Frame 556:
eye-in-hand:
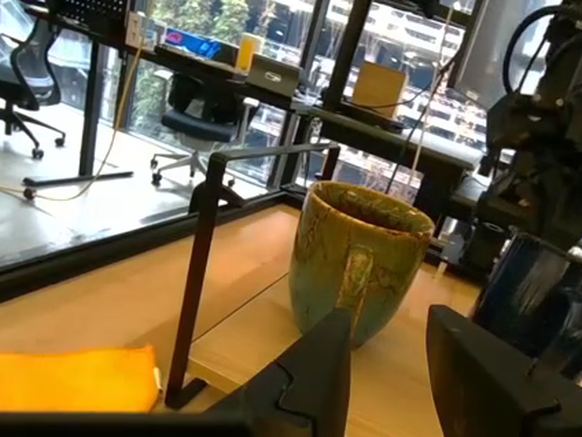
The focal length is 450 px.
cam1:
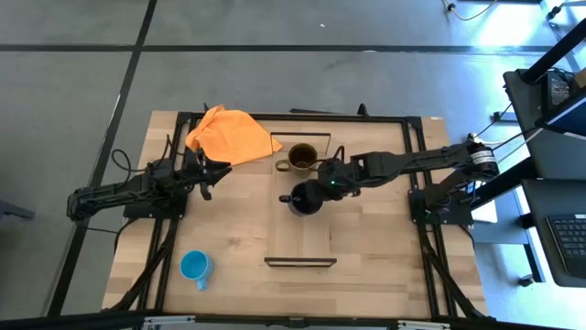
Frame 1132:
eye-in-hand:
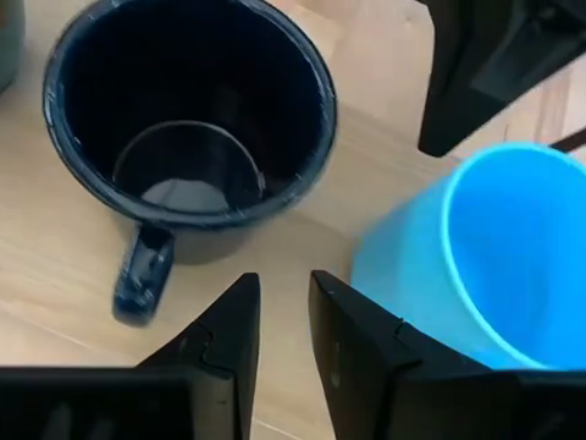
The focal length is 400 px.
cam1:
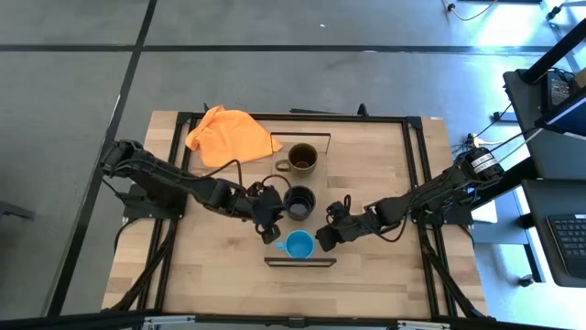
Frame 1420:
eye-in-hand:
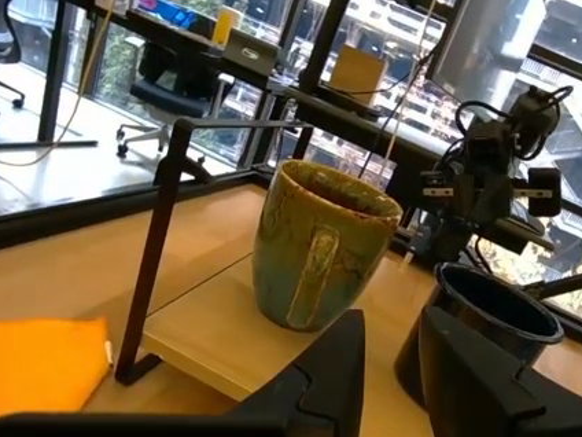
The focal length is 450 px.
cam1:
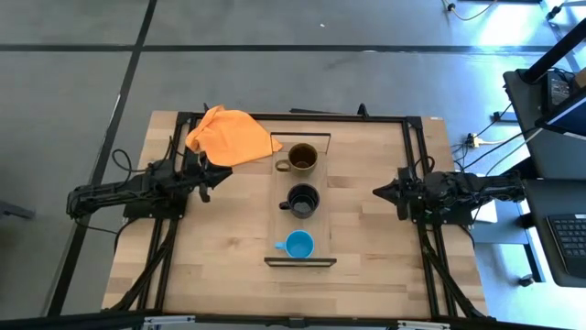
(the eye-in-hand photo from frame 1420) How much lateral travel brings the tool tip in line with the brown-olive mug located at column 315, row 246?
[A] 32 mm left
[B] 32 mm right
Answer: A
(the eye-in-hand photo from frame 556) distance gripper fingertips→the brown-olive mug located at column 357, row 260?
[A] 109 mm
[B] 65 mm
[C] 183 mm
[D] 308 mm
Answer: C
